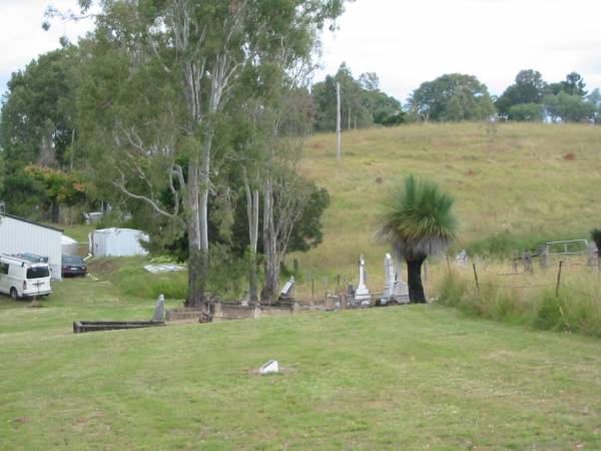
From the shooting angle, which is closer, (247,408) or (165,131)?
(247,408)

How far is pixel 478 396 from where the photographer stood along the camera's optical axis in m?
9.99

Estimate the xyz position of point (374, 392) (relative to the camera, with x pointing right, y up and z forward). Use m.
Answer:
(0.92, -2.09, 10.62)

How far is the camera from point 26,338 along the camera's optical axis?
21.9m

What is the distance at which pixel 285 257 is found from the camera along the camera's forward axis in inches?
2085

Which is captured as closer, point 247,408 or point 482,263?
point 247,408

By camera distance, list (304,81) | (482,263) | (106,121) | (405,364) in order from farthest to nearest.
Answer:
(304,81)
(106,121)
(482,263)
(405,364)

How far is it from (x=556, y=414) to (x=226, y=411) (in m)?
3.79

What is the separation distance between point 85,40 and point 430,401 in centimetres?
2833

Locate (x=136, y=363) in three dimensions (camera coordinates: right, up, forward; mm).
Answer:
(-2789, -2346, 14430)

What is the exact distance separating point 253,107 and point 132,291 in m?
16.7

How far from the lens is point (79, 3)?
1166 inches

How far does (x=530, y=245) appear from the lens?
160 ft

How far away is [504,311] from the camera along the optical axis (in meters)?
16.9

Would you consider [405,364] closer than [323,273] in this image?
Yes

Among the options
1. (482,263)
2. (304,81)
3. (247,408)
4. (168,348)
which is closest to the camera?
(247,408)

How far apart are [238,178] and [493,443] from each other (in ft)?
98.0

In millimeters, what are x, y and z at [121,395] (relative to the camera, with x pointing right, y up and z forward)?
(-2460, -2336, 11656)

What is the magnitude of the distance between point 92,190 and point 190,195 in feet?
16.2

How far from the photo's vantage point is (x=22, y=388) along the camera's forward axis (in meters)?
13.1

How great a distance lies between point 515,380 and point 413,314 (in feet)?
26.4

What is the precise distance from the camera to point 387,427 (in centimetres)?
884

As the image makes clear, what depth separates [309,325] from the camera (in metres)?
18.2
